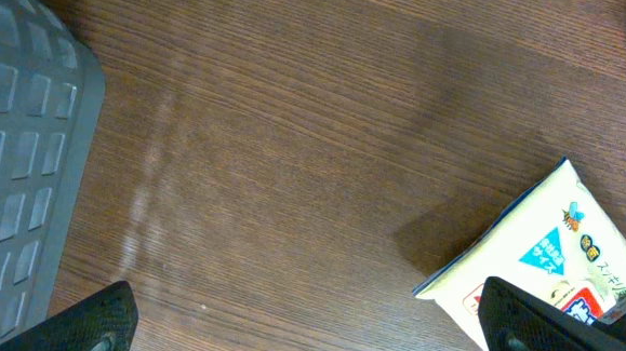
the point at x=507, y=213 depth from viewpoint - 0.229 m.
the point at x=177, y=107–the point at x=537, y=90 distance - 0.258 m.
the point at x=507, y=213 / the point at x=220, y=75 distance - 0.221 m.
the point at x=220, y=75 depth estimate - 0.258 m.
